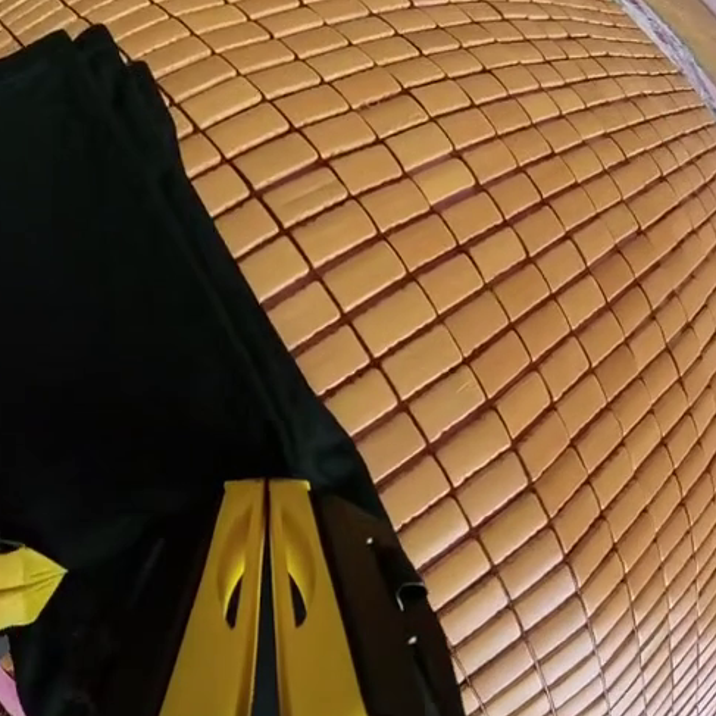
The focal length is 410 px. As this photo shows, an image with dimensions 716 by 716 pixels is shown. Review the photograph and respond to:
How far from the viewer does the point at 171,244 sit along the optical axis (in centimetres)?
17.6

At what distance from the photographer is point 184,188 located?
0.186m

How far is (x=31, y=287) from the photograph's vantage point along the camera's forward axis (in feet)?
0.502

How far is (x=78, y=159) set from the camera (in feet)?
0.558

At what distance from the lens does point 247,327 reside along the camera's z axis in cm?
18.3

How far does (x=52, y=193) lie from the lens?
16.4 centimetres

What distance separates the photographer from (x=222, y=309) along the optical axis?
18.0 cm

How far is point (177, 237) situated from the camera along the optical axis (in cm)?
17.8

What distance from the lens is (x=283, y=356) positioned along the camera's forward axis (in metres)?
0.187
